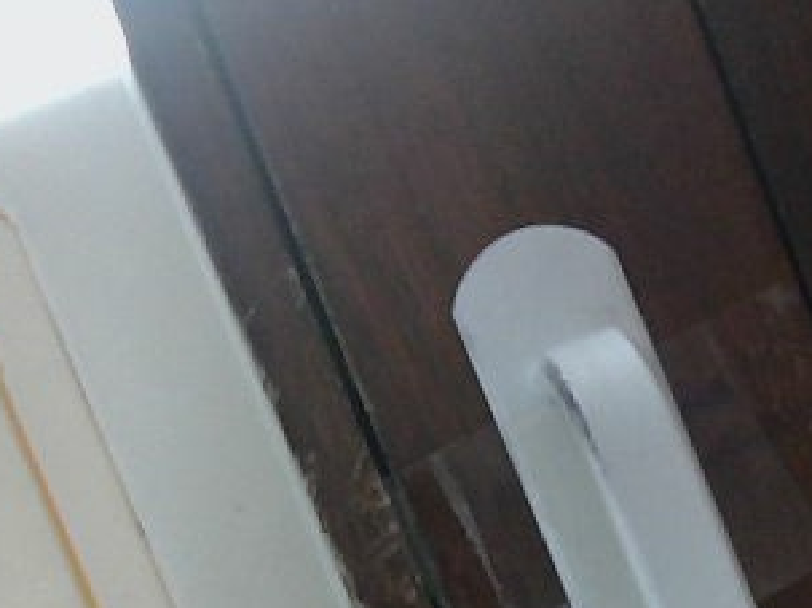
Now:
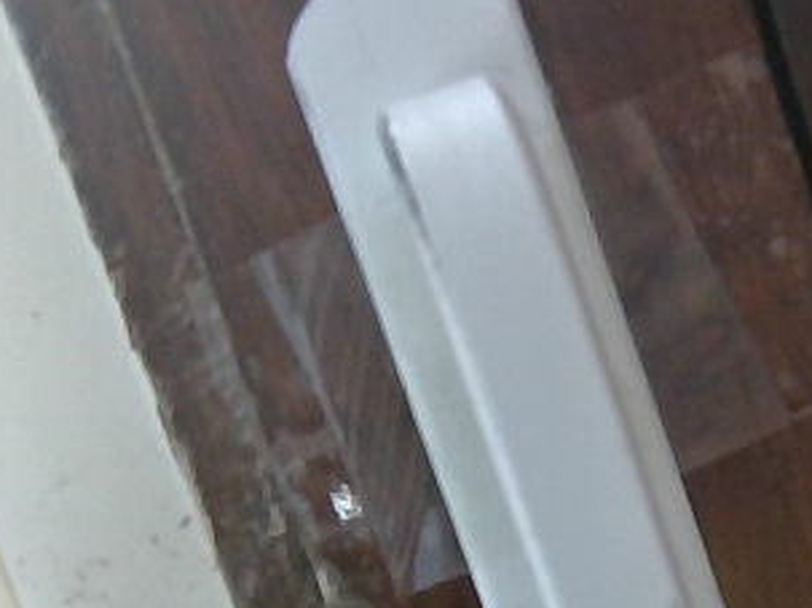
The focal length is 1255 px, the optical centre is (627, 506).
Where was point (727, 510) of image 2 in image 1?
out of view
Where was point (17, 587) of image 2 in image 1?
out of view
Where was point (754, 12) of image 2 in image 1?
[785, 252]
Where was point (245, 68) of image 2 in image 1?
[406, 312]
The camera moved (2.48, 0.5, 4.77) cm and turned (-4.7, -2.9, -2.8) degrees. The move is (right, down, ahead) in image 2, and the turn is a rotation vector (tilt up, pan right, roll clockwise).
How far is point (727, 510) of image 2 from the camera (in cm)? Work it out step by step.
Same point in image 1: out of view, so can't triangulate
Depth ~ 17.3 cm
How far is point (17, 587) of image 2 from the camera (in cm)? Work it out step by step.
Same point in image 1: out of view, so can't triangulate
Depth ~ 16.9 cm
